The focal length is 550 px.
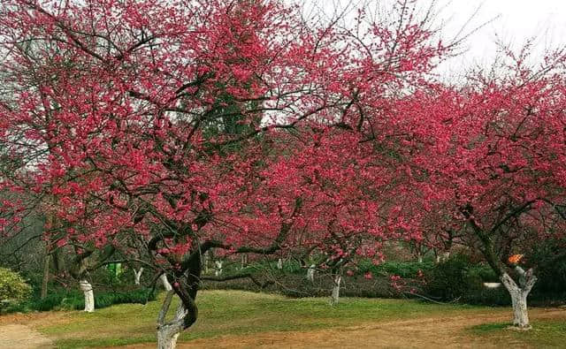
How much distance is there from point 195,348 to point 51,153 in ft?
19.6

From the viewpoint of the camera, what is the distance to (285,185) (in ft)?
26.5

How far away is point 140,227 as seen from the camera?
320 inches

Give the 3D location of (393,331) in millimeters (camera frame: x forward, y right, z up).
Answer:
(12414, 2512, -3564)

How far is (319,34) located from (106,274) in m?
20.1

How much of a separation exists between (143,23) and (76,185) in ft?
8.13

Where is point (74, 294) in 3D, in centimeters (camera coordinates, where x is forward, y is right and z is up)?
(2108, -801, -462)

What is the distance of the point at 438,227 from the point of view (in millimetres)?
11227

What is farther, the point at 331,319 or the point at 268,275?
the point at 331,319

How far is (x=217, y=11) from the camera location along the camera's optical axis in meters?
7.77

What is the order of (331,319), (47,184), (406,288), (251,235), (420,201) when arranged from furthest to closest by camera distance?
(406,288) > (331,319) > (420,201) > (251,235) > (47,184)

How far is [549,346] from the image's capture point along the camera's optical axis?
9.94 meters

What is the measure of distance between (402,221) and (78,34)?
5.54m

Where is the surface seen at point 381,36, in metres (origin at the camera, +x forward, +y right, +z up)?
(8.15, 1.47, 2.05)

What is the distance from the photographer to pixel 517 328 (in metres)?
11.5

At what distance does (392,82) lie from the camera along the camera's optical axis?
27.0 feet

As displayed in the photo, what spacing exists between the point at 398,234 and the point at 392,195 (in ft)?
4.56

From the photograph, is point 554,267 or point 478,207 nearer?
point 478,207

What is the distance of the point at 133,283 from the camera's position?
24281mm

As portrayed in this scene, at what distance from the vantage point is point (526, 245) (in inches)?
527

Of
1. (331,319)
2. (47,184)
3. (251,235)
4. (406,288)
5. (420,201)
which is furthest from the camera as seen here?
(406,288)

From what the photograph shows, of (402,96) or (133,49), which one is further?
(402,96)

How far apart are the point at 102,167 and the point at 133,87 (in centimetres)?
145
